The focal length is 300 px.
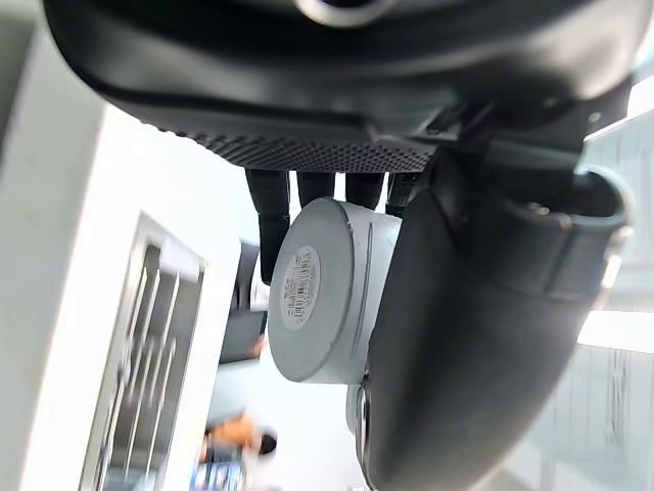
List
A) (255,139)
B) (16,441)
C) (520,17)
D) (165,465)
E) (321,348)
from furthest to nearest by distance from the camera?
(165,465) > (16,441) > (321,348) > (255,139) > (520,17)

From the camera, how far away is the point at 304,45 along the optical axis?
0.04 metres

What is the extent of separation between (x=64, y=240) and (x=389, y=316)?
0.849 ft

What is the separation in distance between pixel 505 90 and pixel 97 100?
29.3cm

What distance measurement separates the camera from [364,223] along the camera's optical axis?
9.9 cm

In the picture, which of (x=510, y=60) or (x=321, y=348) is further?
(x=321, y=348)

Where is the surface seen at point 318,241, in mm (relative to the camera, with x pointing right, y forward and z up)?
(-8, 109, 6)

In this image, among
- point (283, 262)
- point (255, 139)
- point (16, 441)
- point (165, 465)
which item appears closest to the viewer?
point (255, 139)

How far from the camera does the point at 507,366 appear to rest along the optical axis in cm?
5.1

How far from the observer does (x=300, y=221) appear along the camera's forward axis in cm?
12.6

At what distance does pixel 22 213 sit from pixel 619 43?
306mm

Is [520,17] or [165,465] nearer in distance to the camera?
[520,17]

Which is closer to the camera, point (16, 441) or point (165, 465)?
point (16, 441)

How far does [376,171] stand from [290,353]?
0.07 m

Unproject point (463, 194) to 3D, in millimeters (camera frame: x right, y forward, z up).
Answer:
(19, 46, 10)

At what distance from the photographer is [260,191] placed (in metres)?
0.13

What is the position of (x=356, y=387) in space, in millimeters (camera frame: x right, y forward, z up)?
(4, 91, -38)

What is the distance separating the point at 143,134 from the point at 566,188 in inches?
14.39

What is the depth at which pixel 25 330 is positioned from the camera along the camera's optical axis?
0.666 ft

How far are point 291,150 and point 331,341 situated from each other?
2.08 inches

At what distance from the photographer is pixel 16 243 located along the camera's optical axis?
20.6cm

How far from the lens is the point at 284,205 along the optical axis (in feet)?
0.45

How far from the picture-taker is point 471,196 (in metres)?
0.04
